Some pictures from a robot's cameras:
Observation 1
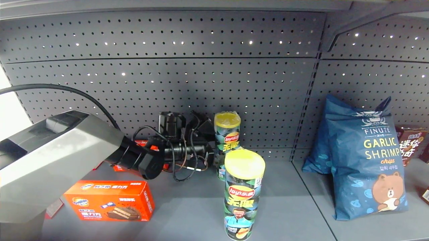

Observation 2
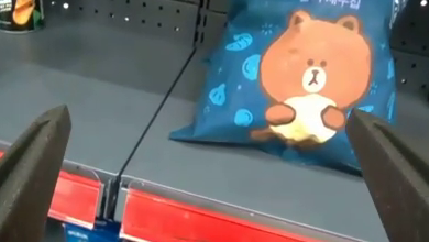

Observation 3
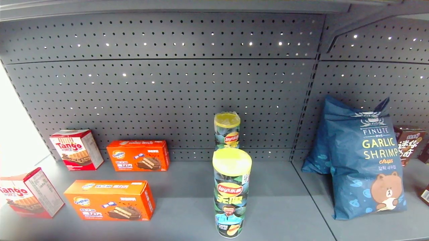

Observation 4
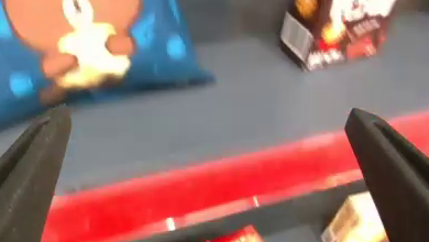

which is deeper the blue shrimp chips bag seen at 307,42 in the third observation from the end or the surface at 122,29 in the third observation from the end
The surface at 122,29 in the third observation from the end.
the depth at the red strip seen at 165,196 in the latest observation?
25.4 cm.
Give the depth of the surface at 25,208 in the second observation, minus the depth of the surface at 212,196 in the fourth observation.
-18.1 cm.
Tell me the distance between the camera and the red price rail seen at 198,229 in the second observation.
27.4 cm.
